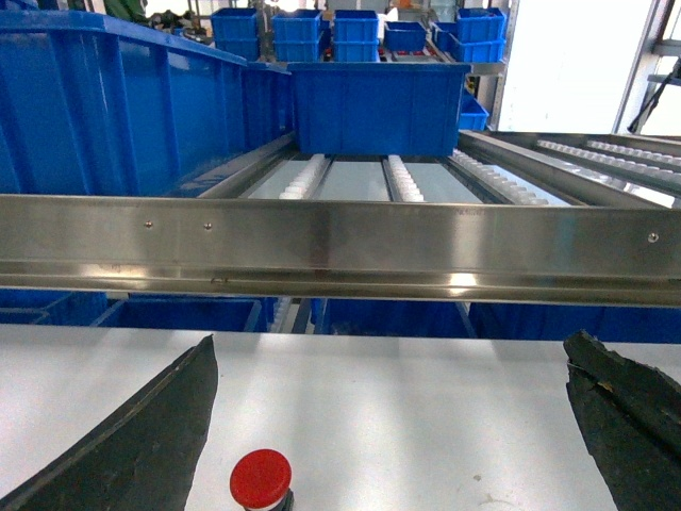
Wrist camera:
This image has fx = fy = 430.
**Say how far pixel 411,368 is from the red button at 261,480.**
9.0 inches

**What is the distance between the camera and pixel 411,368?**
17.7 inches

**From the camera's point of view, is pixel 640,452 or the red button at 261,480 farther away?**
the red button at 261,480

